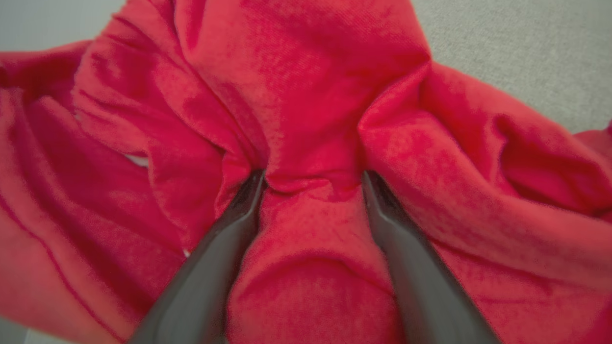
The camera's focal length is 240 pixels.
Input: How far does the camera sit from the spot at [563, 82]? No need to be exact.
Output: From the viewpoint of this photo, the spot at [563, 82] is 131 mm away.
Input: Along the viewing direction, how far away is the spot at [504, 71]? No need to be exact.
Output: From the viewpoint of this photo, the spot at [504, 71] is 142 mm away.
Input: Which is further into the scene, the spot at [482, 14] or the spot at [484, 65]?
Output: As for the spot at [482, 14] and the spot at [484, 65], the farther away is the spot at [482, 14].
